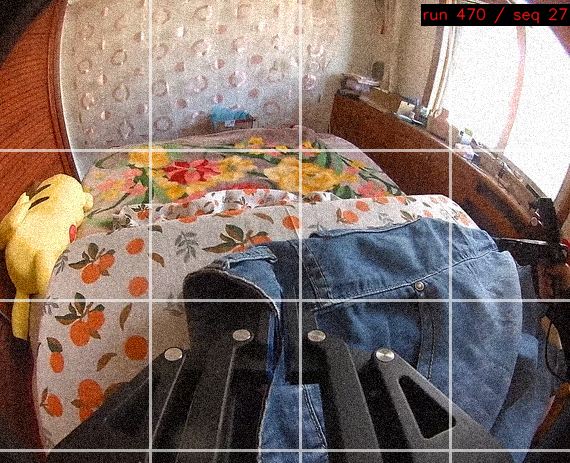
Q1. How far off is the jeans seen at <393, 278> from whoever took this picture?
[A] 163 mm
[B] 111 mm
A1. [A] 163 mm

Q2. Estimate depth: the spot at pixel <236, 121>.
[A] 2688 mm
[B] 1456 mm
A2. [B] 1456 mm

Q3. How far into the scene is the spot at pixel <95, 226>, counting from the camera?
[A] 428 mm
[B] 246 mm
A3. [A] 428 mm

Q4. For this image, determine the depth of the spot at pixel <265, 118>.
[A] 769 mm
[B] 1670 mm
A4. [B] 1670 mm

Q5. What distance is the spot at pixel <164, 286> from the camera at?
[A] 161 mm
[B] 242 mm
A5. [A] 161 mm

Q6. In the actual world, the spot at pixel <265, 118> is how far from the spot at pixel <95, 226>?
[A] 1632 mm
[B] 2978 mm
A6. [A] 1632 mm

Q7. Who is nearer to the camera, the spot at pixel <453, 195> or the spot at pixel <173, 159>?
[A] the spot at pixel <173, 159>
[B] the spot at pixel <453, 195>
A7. [A] the spot at pixel <173, 159>

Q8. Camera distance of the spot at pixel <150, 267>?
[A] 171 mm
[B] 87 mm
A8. [A] 171 mm

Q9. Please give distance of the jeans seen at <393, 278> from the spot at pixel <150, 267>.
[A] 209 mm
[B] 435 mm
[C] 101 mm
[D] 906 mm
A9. [A] 209 mm

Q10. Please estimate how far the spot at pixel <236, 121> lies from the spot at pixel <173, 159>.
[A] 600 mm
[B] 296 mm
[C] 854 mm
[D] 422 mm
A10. [C] 854 mm

